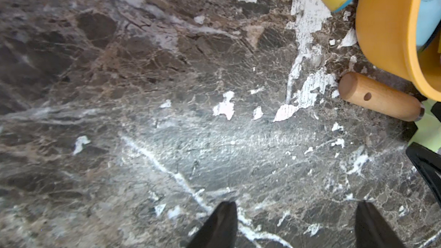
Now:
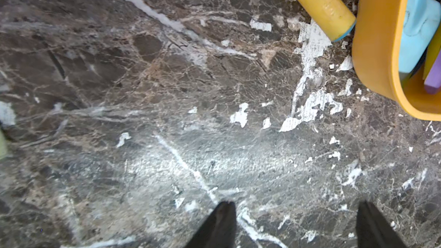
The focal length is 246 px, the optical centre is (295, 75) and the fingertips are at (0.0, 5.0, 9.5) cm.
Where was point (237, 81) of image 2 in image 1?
[219, 65]
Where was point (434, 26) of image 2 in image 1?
out of view
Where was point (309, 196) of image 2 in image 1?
[310, 189]
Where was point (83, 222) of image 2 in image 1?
[43, 243]
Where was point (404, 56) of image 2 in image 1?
[420, 26]
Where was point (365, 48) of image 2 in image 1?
[372, 18]
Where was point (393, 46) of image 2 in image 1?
[410, 15]
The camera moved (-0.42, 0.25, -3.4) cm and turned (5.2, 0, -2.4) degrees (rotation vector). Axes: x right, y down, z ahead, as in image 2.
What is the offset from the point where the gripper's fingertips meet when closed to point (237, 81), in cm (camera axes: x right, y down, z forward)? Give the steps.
Match in image 1: (219, 65)
Lens distortion: small
Corrected for the turn = (219, 65) rotated by (-5.2, 0, 2.4) degrees = (219, 84)
Shift in x = 219 - 237 = -18 px
Pixels from centre = 219 - 295 = -76 px
Depth = (focal length * move right - pixels from centre * move ahead) / shift = (246 * (-0.42) - (-76) * (-3.4)) / (-18) = (-103.32 - 258.4) / (-18) = -361.72 / (-18) = 20.1 cm
Right of the camera = (x - centre x) * depth / focal length = (237 - 295) * 20.1 / 246 = -4.7 cm
Down from the camera = (y - centre y) * depth / focal length = (81 - 75) * 20.1 / 246 = 0.5 cm
From the fingertips = (right, down, depth) - fingertips = (-4.7, 0.5, 20.1) - (0.0, 5.0, 9.5) = (-4.7, -4.5, 10.6) cm
Between the fingers? no
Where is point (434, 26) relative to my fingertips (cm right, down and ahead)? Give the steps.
Match in image 1: out of view, so can't triangulate
Depth by eye ~ 21.8 cm
Right of the camera ~ 12.4 cm
Down from the camera ~ -4.1 cm
From the fingertips = (right, down, depth) - fingertips = (12.4, -4.1, 21.8) - (0.0, 5.0, 9.5) = (12.4, -9.1, 12.3) cm
Between the fingers? no
